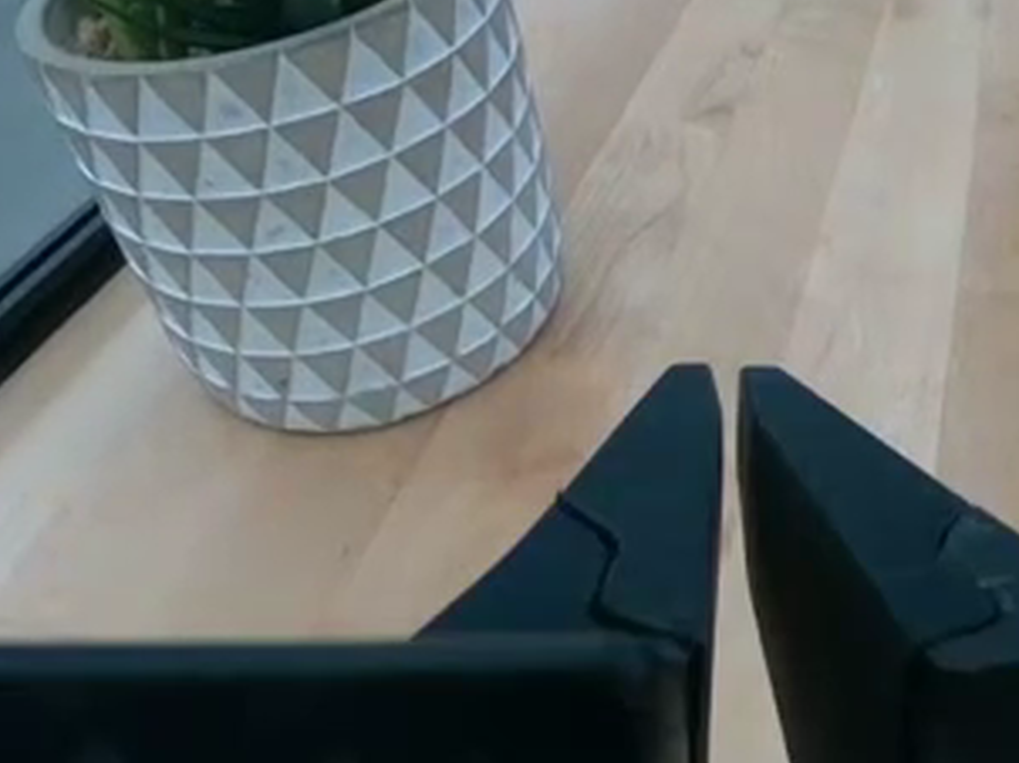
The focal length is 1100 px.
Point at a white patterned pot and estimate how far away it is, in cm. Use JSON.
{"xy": [312, 167], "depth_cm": 27.8}
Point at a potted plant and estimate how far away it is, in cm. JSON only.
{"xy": [268, 32], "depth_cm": 27.1}
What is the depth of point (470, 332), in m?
0.329
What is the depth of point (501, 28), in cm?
30.9
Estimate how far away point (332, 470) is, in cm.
32.2
